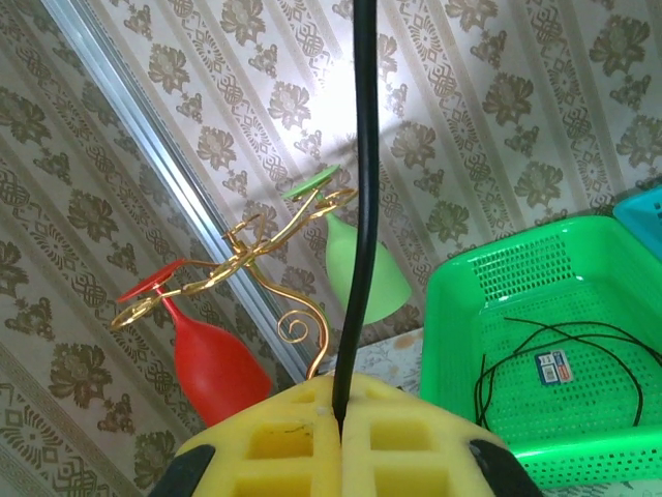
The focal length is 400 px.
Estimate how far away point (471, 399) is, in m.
0.492
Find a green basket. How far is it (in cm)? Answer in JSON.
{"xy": [580, 268], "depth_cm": 58.6}
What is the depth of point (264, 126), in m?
0.624
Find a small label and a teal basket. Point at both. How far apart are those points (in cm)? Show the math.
Small label: at (552, 364), depth ~ 48.9 cm
Teal basket: at (639, 211), depth ~ 53.0 cm
Difference across the image ~ 23.6 cm
Depth difference = 53.0 - 48.9 = 4.1 cm
Straight-line distance = sqrt(difference across the image**2 + depth difference**2) = sqrt(23.6**2 + 4.1**2) = 24.0 cm
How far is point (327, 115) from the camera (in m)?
0.603
